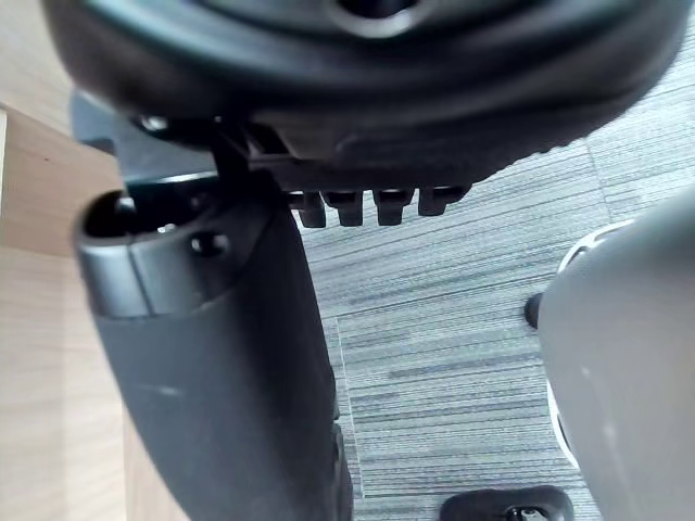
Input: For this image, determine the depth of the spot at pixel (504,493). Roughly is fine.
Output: 52 cm
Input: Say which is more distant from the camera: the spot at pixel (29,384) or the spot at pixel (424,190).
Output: the spot at pixel (29,384)
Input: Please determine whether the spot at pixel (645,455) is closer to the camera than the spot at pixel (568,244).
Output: yes
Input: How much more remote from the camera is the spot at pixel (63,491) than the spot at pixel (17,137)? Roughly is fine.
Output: 19 cm
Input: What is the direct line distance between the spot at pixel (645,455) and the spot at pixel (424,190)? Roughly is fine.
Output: 14 cm
